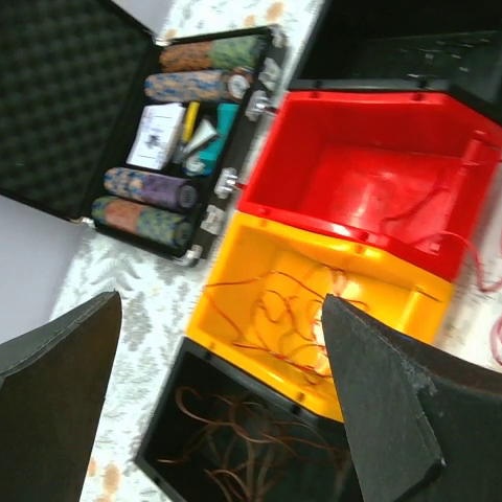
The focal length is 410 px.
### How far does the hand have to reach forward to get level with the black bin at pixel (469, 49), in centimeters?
~29.3 cm

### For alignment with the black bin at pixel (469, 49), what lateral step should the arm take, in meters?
Right: 0.218 m

